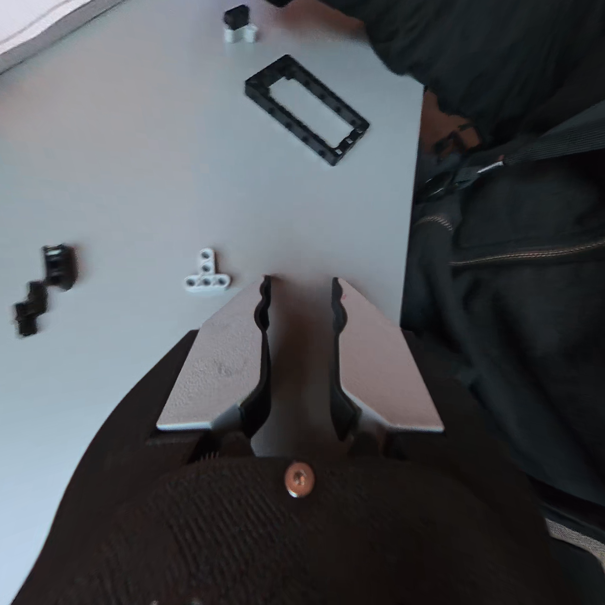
pixel (506, 301) compared to pixel (100, 478), nearer	pixel (100, 478)
point-to-point distance pixel (114, 550)–the grey table at pixel (131, 164) (m)	0.182
nearest pick (pixel (114, 550), the grey table at pixel (131, 164))	pixel (114, 550)
closer to camera (pixel (565, 132) vs pixel (76, 285))	pixel (76, 285)
pixel (197, 330) camera distance (m)	0.093
